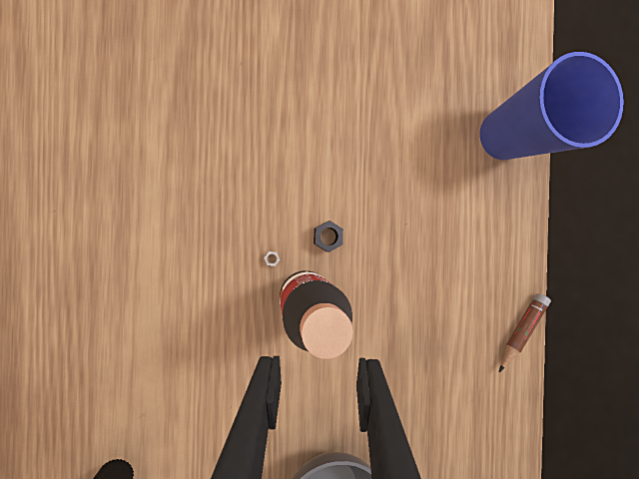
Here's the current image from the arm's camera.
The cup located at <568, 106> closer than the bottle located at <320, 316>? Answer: No
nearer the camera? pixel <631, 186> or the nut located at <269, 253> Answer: The nut located at <269, 253>, by the look of it.
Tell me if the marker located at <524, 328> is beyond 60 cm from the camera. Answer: No
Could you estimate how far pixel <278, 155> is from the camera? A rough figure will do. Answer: About 32 cm from the camera.
